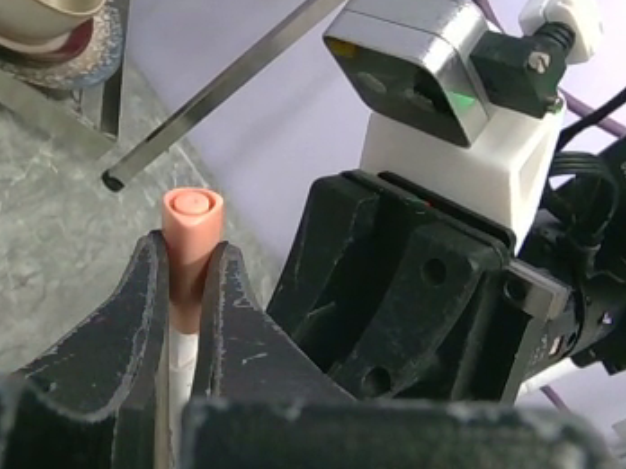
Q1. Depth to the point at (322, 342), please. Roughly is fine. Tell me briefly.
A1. Looks like 0.22 meters.

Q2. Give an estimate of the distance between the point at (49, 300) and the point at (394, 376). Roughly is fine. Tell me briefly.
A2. I get 0.38 meters.

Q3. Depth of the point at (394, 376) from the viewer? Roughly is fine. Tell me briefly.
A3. Somewhere near 0.19 meters.

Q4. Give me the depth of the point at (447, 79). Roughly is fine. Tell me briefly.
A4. About 0.18 meters from the camera.

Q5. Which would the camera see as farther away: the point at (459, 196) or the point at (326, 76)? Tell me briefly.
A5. The point at (326, 76) sits farther back.

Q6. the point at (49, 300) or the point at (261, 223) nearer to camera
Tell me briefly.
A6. The point at (49, 300) is nearer.

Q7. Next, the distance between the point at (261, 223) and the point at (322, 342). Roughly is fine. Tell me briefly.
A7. Just about 0.68 meters.

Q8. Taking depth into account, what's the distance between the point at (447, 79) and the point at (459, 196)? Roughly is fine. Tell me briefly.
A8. Best guess: 0.04 meters.

